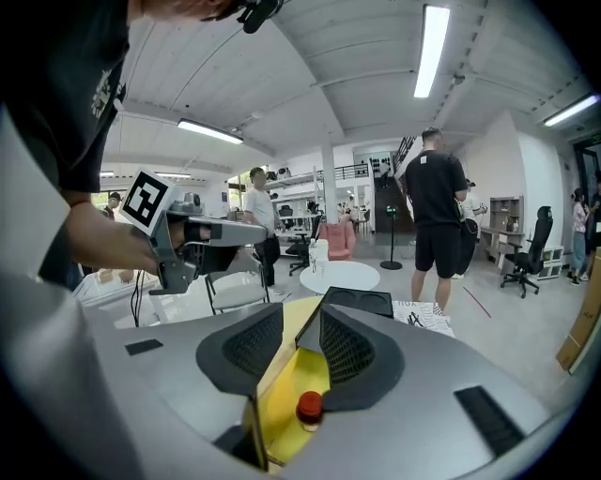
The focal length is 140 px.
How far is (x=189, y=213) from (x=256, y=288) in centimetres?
118.5

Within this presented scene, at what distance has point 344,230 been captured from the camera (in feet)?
8.362

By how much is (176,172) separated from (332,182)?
15.960ft

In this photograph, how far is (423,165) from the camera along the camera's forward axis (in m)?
0.837

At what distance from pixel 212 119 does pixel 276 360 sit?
10.648ft

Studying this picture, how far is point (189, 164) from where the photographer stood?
3055 millimetres

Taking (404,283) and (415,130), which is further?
(415,130)

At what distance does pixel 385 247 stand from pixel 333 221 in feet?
4.134

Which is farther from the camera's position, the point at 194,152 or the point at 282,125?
the point at 194,152

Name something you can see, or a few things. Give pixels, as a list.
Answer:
- bottle [309, 410]

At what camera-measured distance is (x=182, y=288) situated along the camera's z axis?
14.7 centimetres

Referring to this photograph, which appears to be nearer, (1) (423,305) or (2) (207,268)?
(2) (207,268)

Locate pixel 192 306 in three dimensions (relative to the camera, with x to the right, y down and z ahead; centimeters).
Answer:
(-159.3, 101.9, 164.0)

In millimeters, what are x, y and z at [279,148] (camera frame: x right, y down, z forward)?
(-626, -2414, 3548)

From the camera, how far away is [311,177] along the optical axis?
2.890m

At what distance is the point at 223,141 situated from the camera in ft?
8.814

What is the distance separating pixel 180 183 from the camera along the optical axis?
173.28 inches

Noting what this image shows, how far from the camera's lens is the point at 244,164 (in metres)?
4.225
